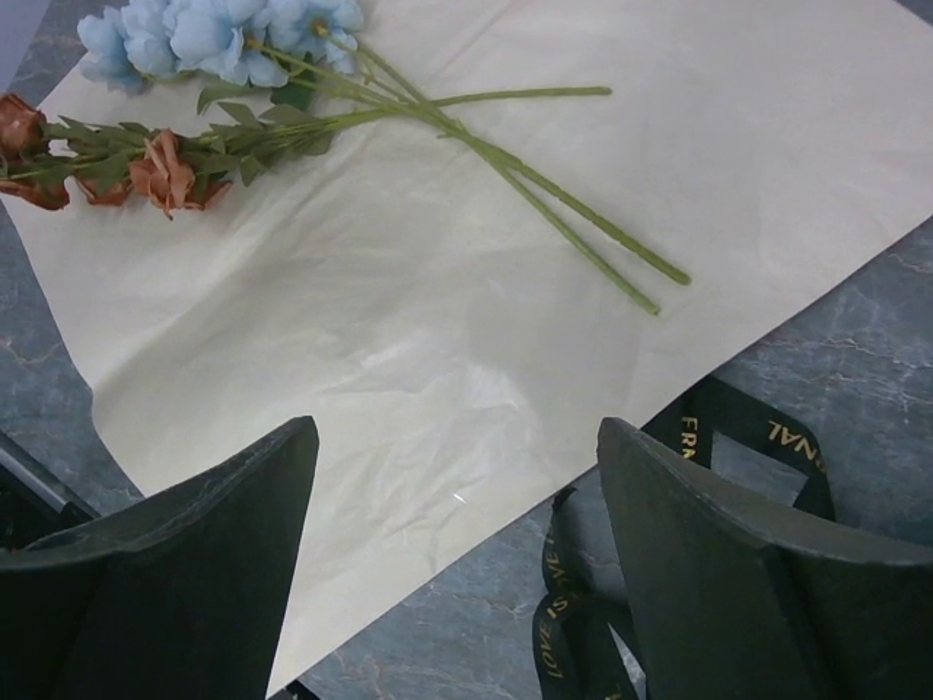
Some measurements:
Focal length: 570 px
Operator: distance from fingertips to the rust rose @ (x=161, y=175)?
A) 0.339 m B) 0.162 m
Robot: A
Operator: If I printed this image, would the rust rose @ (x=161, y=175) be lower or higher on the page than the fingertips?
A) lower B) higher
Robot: B
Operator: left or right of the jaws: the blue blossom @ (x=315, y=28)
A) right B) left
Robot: B
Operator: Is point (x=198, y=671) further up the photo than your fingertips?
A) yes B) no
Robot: B
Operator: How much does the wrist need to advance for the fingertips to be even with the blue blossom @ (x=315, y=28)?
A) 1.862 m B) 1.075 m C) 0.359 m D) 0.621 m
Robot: C
